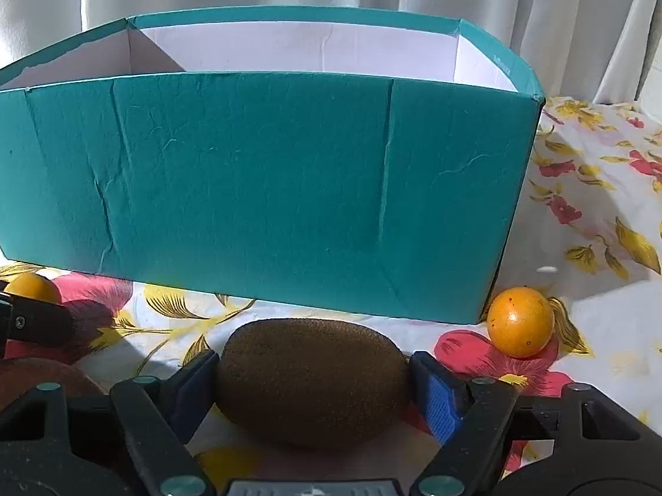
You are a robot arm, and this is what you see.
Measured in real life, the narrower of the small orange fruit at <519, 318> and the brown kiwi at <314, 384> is the small orange fruit.
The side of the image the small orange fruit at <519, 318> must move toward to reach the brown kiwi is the left.
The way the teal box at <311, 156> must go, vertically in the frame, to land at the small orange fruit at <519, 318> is down.
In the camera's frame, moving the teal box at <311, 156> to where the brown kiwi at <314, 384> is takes 0.1cm to the right, 7.0cm down and 3.3cm back.
